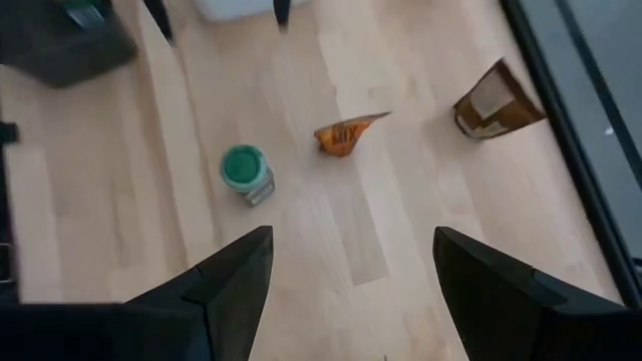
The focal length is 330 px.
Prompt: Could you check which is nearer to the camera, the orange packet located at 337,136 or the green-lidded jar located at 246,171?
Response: the green-lidded jar

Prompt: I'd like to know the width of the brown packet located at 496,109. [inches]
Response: about 2.8 inches

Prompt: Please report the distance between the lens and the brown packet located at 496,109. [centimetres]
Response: about 39.3 centimetres

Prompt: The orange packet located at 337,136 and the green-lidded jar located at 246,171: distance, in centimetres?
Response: about 12.3 centimetres

